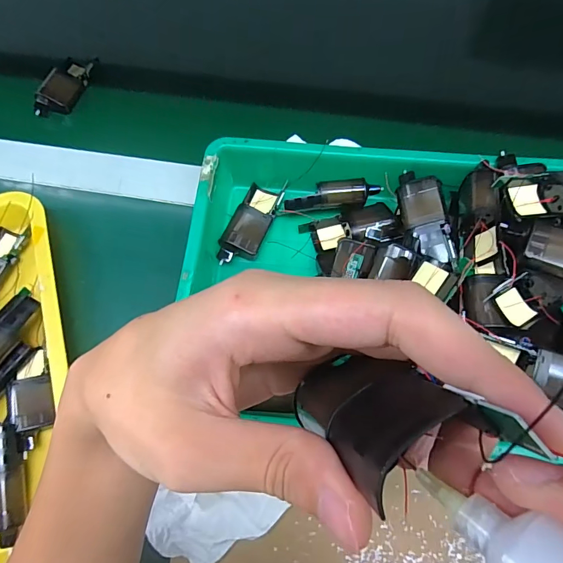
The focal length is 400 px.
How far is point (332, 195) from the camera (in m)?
0.364
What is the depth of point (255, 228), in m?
0.372
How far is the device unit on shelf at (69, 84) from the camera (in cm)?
47.4
